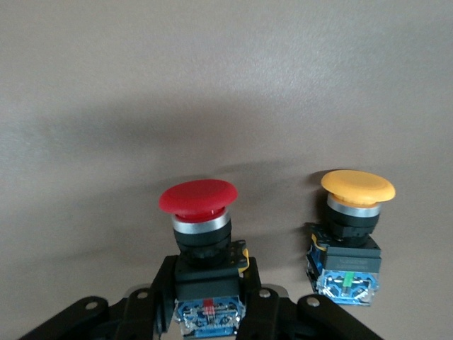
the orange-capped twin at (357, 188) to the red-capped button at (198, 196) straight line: 8.6 cm
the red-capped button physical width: 3.7 cm
